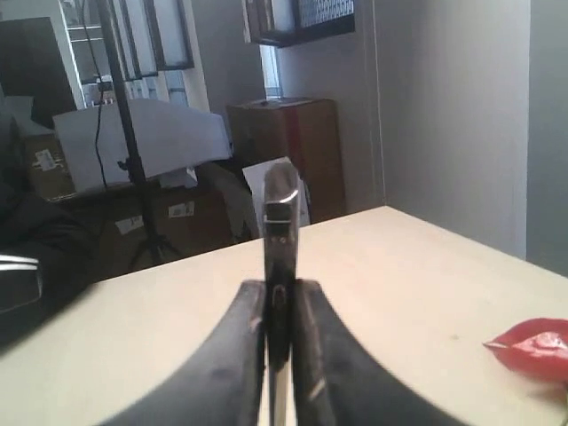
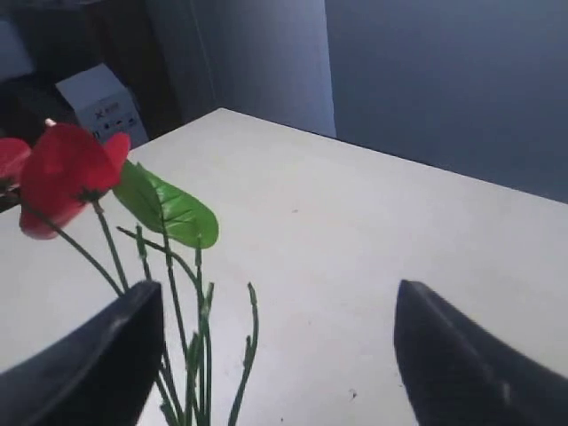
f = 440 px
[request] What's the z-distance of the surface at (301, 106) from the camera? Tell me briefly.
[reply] About 1316 millimetres.
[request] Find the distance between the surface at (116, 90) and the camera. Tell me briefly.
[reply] Estimated at 1492 millimetres.
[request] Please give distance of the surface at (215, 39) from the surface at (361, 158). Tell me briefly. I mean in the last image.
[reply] roughly 1037 millimetres
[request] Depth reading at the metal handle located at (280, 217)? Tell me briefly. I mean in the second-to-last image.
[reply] Roughly 100 millimetres.
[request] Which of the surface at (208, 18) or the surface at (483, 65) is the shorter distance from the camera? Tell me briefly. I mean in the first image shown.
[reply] Closer: the surface at (483, 65)
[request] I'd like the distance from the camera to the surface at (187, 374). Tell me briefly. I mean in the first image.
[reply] Approximately 74 millimetres.
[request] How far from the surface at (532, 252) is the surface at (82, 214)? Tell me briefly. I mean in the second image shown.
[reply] About 598 millimetres apart.
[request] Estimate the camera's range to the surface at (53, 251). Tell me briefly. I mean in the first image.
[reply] Its depth is about 674 millimetres.
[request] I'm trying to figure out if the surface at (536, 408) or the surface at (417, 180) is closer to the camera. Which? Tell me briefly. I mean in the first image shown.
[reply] It looks like the surface at (536, 408) is nearer.
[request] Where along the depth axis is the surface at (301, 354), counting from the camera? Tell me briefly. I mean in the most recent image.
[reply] Around 416 millimetres.
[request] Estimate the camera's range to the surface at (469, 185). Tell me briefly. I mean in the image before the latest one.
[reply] Close to 1143 millimetres.
